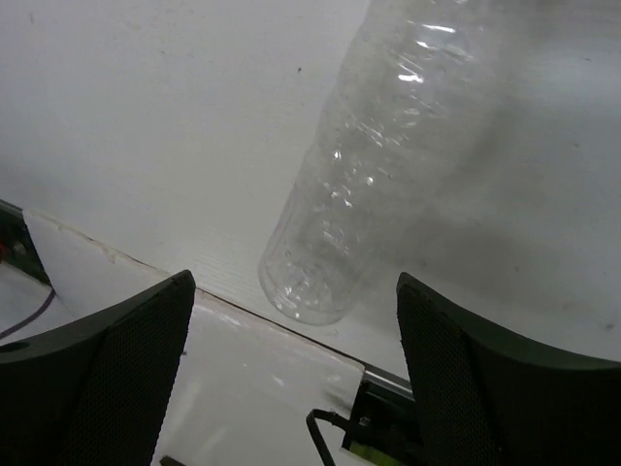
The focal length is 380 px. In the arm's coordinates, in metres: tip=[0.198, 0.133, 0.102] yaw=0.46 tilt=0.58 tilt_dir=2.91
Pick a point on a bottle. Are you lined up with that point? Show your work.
Bottle: pixel (414, 97)
Where the gripper would land: (374, 193)
Gap right in the picture ≈ 0.016 m
Gap up in the picture ≈ 0.056 m
Picture right, in the arm's axes = (cos(yaw), sin(yaw)) = (cos(0.46), sin(0.46)) = (0.896, 0.444)
Picture up, in the arm's axes = (-sin(yaw), cos(yaw)) = (-0.444, 0.896)
Move = gap right × picture right + gap up × picture up = 0.016 × (0.896, 0.444) + 0.056 × (-0.444, 0.896) = (-0.011, 0.057) m
Target = tip + move = (0.198, 0.133) + (-0.011, 0.057) = (0.187, 0.190) m
Length of the move = √((-0.011)² + 0.057²) = 0.058 m
Lined up (within 0.02 m)? 0.058 ≥ 0.02, so no
